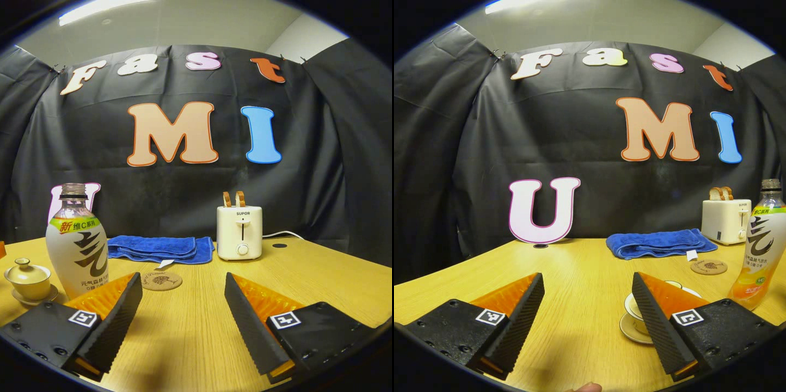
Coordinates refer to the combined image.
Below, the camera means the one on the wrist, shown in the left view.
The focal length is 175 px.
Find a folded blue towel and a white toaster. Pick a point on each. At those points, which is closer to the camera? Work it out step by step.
Folded blue towel: pixel (161, 247), depth ~ 56.7 cm
White toaster: pixel (240, 231), depth ~ 44.4 cm
Compare the depths: 44.4 < 56.7
Closer to the camera: white toaster
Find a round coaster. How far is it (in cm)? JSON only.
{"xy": [161, 281], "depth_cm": 35.8}
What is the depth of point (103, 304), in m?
0.083
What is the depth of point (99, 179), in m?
0.697
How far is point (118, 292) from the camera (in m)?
0.105
